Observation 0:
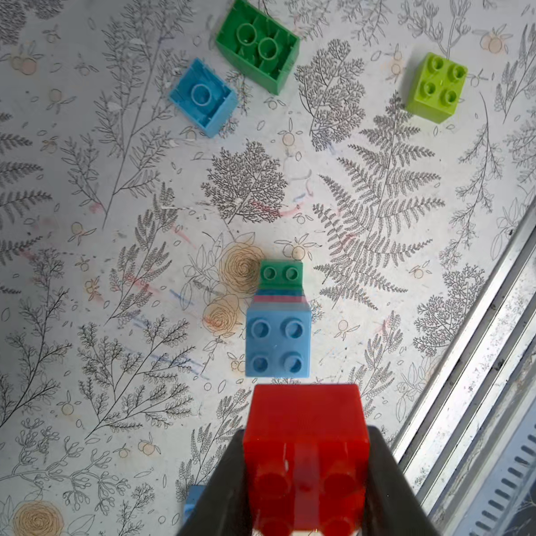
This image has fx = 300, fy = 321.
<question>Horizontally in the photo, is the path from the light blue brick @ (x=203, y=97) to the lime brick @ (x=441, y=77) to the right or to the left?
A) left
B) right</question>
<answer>B</answer>
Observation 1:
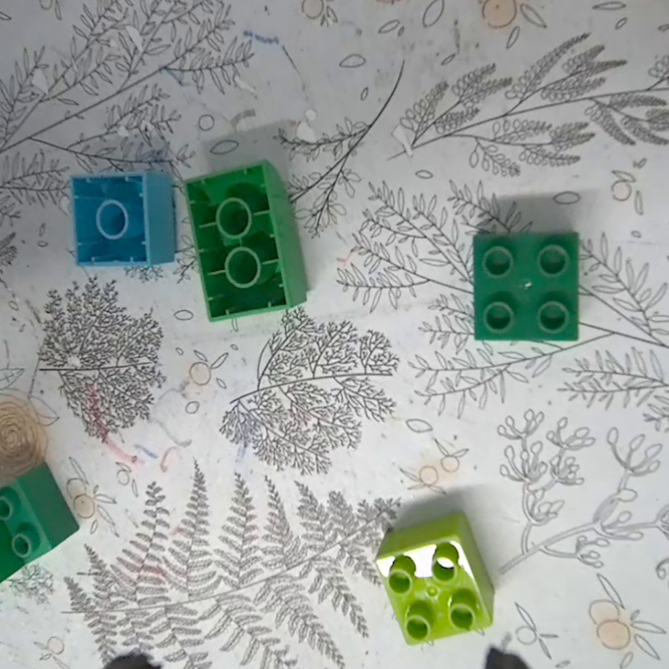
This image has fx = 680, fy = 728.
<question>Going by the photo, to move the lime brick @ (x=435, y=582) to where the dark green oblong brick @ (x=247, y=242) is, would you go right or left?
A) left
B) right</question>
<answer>A</answer>
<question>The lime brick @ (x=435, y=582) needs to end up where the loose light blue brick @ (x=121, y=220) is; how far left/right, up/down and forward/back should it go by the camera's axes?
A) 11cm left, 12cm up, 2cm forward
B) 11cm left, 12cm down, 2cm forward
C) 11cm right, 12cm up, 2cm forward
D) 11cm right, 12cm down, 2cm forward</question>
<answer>A</answer>
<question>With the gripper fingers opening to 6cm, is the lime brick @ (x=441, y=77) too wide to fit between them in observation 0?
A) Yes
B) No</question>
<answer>B</answer>
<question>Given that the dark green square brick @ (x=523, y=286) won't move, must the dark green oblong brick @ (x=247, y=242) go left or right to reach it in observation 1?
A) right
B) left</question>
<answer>A</answer>
